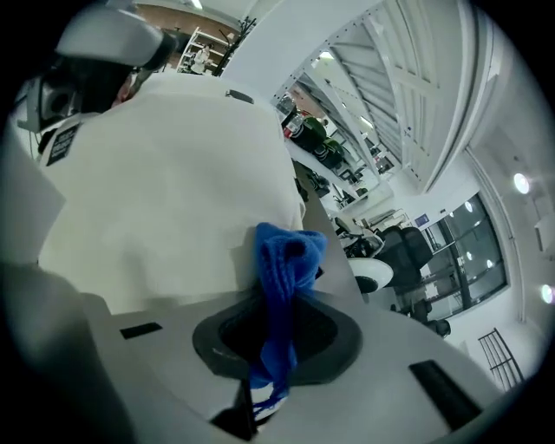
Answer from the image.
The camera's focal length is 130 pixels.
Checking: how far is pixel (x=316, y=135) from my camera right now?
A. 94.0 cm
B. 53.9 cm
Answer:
A
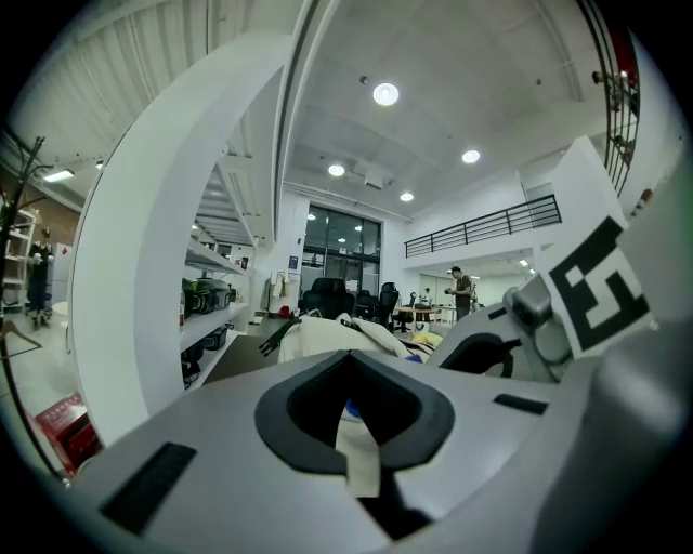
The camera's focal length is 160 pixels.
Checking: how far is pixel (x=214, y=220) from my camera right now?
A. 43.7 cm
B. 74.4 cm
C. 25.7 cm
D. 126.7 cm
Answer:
D
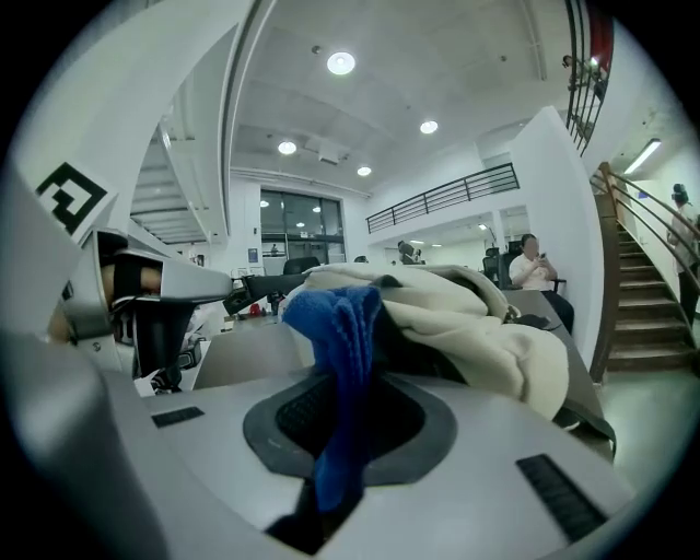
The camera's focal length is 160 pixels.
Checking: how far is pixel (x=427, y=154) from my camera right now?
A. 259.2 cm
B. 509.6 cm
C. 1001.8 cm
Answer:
B
